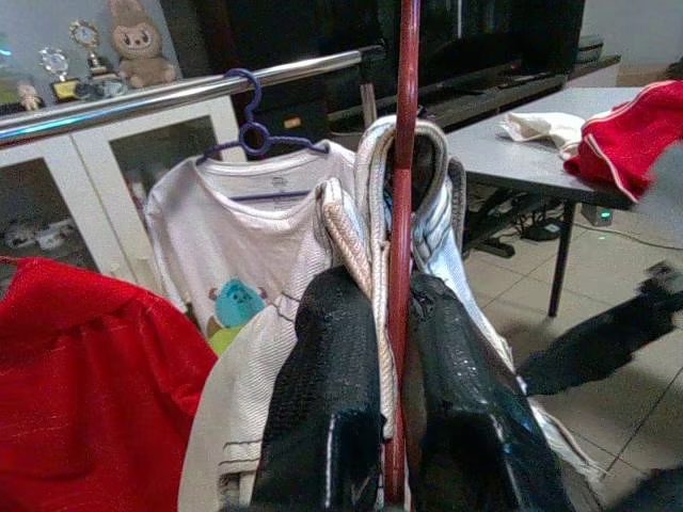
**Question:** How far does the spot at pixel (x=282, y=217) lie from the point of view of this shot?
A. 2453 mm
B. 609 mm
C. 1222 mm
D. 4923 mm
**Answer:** B. 609 mm

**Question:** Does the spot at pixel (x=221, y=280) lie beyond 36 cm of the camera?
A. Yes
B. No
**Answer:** A. Yes

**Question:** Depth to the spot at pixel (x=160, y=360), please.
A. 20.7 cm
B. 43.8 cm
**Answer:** B. 43.8 cm

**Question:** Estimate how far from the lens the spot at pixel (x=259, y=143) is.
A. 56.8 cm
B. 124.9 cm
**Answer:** A. 56.8 cm

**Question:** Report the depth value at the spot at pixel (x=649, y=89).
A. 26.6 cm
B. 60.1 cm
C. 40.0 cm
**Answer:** B. 60.1 cm

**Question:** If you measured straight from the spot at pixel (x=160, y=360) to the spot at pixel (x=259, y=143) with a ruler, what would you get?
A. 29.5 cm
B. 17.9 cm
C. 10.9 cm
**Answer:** A. 29.5 cm

